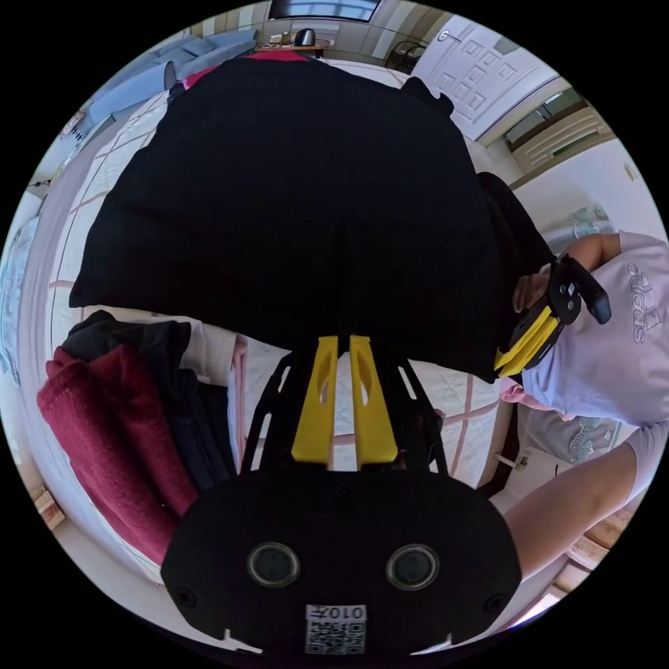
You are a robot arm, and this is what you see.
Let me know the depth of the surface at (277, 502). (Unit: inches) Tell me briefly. About 1.7 inches from the camera.
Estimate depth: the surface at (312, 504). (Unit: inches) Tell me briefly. 1.7 inches, roughly.
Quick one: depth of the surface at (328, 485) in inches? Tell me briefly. Roughly 1.9 inches.
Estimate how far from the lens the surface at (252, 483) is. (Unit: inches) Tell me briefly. That's 1.9 inches.
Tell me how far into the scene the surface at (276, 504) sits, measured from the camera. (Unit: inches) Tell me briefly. About 1.7 inches.
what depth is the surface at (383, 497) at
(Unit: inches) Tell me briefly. Somewhere near 1.7 inches.
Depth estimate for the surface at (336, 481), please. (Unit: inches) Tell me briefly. The surface at (336, 481) sits about 1.9 inches away.
